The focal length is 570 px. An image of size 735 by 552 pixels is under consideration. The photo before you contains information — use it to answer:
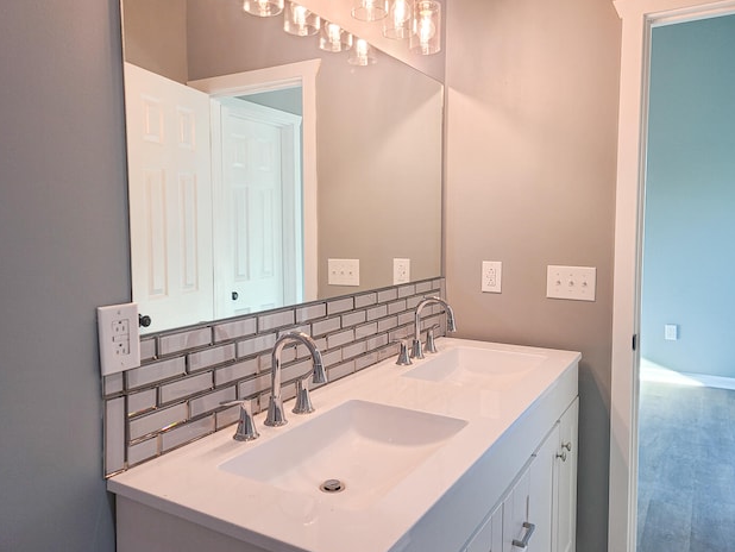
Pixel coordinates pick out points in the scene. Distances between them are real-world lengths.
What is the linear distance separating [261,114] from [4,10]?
65 cm

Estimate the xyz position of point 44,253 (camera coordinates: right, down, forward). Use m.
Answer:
(-0.50, -0.03, 0.88)

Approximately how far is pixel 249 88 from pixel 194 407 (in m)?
0.76

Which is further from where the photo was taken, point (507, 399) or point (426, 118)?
point (426, 118)

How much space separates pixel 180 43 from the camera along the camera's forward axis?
3.82ft

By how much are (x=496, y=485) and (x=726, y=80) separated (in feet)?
15.3

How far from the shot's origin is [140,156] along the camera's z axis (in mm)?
1052

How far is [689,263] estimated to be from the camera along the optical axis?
186 inches

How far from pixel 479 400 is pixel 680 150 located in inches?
169

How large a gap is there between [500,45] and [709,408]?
133 inches

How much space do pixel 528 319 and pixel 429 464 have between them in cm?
119

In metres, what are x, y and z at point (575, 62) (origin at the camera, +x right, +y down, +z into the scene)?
(0.73, -0.75, 1.99)

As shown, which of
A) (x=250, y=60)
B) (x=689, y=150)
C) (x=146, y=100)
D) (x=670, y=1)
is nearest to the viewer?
(x=146, y=100)

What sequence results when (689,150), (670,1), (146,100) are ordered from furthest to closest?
(689,150), (670,1), (146,100)

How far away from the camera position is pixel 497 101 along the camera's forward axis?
2132mm

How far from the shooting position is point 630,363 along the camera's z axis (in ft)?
6.43

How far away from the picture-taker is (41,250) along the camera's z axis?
2.88ft

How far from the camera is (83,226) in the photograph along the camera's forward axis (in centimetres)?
94

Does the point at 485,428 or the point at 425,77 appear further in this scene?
the point at 425,77

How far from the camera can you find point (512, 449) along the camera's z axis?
1.31m

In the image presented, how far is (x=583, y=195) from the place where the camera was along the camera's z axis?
2.00 m

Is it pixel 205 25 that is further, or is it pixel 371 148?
pixel 371 148

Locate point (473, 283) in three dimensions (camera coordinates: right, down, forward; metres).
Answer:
(0.42, 0.03, 2.23)
